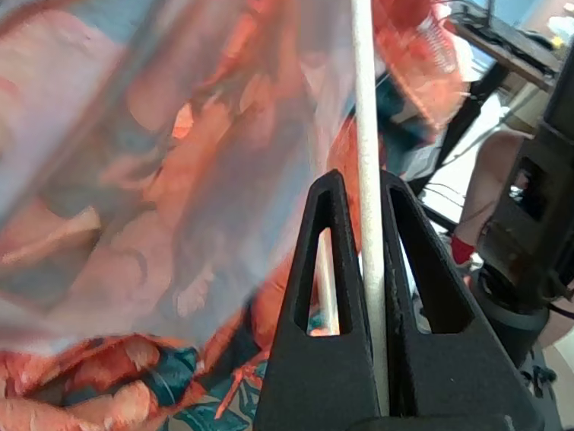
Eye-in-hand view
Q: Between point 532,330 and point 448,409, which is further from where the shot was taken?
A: point 532,330
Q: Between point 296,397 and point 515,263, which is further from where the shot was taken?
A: point 515,263
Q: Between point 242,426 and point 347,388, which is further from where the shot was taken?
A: point 242,426
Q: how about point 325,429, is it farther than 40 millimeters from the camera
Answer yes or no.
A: Yes
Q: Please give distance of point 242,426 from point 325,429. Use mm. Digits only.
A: 297
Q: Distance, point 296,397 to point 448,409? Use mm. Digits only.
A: 22
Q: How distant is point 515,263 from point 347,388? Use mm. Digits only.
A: 371
